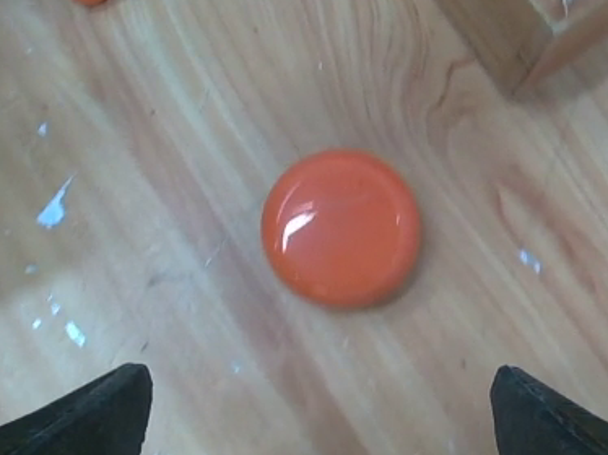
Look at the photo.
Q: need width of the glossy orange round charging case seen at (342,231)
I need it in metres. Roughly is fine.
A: About 0.05 m
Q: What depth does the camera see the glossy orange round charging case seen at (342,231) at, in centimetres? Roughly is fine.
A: About 19 cm
